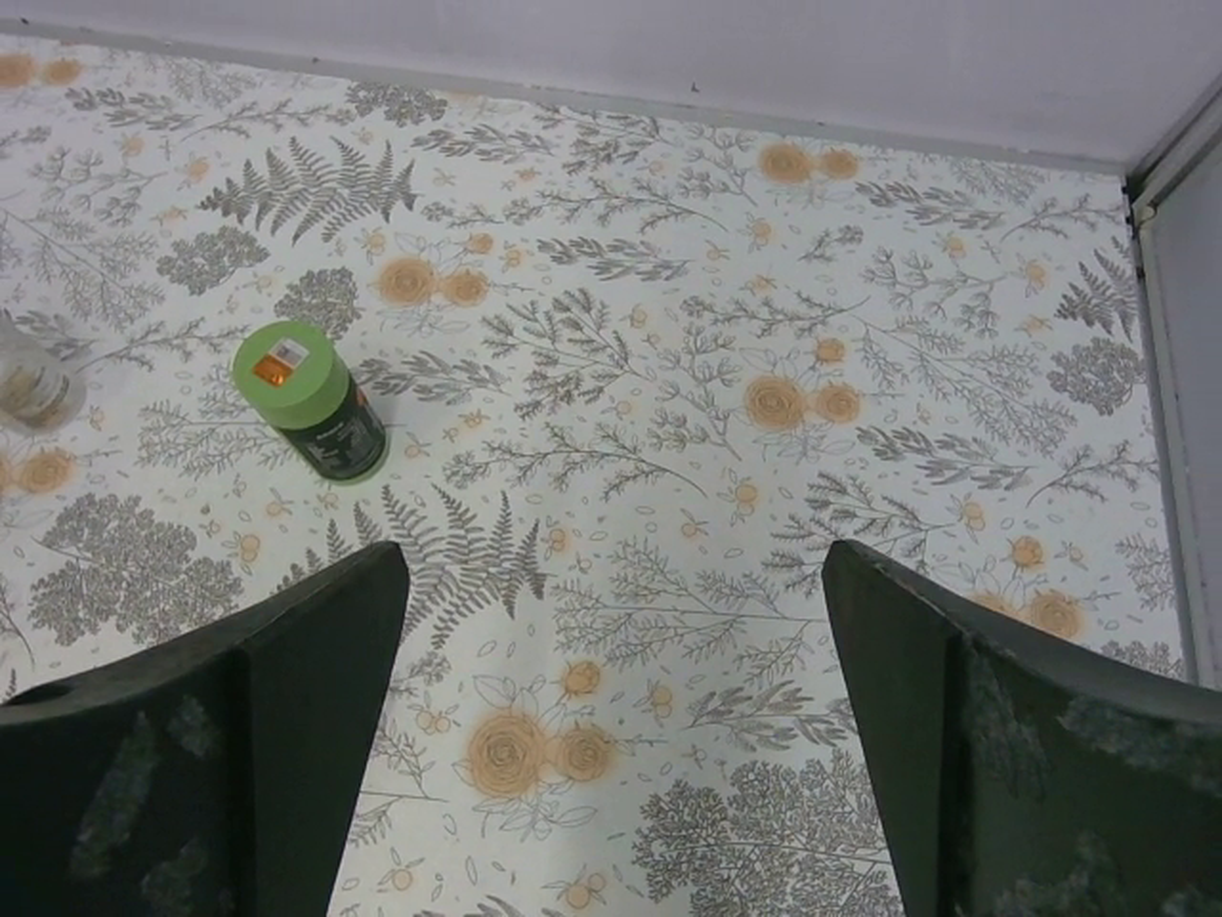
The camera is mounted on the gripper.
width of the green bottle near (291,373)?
5 centimetres
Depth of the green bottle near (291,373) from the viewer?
36 centimetres
